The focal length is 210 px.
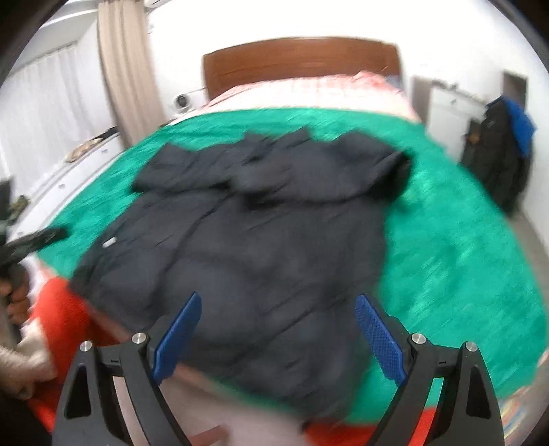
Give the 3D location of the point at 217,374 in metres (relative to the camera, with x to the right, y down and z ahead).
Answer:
(-0.063, 0.146, 0.183)

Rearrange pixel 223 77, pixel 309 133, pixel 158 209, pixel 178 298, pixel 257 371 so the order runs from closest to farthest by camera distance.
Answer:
1. pixel 257 371
2. pixel 178 298
3. pixel 158 209
4. pixel 309 133
5. pixel 223 77

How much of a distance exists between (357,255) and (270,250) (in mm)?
103

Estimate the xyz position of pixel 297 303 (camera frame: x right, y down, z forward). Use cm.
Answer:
(2.2, 6.9, 21.2)

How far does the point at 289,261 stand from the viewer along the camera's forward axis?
24.9 cm

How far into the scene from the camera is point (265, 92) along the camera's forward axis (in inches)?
53.75

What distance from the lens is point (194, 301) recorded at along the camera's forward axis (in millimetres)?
104

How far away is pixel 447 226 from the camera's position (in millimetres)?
303

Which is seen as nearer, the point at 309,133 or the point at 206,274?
the point at 206,274

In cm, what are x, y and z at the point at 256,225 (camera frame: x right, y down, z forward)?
(-2.8, -1.5, 28.2)

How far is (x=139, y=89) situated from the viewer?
1.576 meters

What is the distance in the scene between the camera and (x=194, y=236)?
278 mm

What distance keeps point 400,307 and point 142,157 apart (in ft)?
3.340

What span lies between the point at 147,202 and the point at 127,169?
0.459 m

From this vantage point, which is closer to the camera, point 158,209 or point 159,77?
point 158,209

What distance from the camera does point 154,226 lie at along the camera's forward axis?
311 millimetres

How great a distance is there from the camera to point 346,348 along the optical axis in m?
0.158

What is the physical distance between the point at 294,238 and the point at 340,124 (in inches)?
28.31

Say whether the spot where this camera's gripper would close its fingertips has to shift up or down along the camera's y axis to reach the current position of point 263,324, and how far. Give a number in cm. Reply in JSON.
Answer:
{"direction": "down", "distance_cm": 5.3}

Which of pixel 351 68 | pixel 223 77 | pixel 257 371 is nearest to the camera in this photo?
pixel 257 371

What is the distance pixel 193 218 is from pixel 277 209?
5.22 inches

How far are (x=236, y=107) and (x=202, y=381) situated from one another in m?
1.518

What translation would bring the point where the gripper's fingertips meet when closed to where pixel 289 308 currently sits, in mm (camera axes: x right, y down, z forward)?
(12, 38, 80)

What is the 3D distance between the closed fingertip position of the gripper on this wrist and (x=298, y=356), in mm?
85

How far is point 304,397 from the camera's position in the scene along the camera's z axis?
14.8cm

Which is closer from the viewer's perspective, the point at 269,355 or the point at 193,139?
the point at 269,355

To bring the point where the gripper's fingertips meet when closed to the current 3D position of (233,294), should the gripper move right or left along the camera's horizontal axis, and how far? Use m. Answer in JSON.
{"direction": "left", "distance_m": 0.047}
